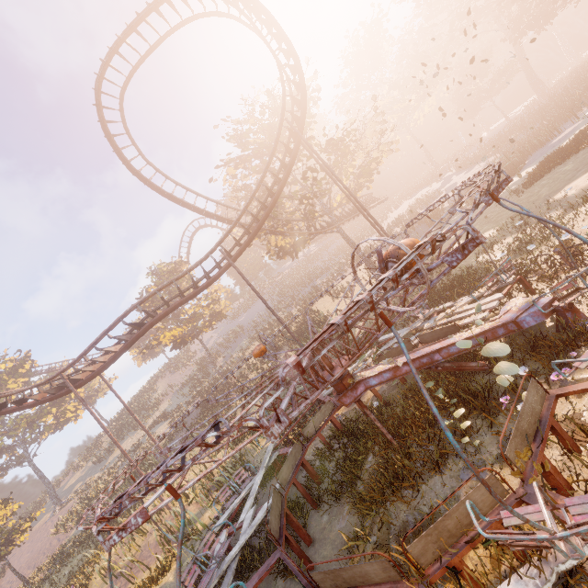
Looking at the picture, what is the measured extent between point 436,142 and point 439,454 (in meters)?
82.4

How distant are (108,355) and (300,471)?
1230 centimetres

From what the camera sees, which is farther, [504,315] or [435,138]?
[435,138]

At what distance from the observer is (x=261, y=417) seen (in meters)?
2.30

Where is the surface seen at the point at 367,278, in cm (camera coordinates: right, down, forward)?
(762, -158, 3069)

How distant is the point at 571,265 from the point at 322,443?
30.1 ft

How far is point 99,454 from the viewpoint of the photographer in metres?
42.3

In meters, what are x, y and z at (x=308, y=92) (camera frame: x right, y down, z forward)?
(1.39, -19.68, 28.69)

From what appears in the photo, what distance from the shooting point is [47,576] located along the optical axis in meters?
19.9

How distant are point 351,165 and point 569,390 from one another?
85.4 feet

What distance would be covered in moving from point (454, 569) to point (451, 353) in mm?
4191

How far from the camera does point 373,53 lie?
46406mm

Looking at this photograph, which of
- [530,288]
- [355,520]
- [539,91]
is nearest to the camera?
[355,520]

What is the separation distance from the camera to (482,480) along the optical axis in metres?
2.04

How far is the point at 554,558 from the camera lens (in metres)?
2.97

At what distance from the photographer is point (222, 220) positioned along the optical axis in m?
24.6

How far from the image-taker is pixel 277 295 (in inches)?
2064

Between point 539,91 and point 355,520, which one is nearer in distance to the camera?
point 355,520

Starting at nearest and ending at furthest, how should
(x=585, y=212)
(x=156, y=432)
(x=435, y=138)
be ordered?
(x=585, y=212) < (x=156, y=432) < (x=435, y=138)

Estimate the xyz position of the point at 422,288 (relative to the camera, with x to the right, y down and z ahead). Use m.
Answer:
(6.86, -0.27, 15.73)

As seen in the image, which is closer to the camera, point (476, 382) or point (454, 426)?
point (454, 426)

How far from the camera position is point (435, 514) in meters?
5.33

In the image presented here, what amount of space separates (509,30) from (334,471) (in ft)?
207
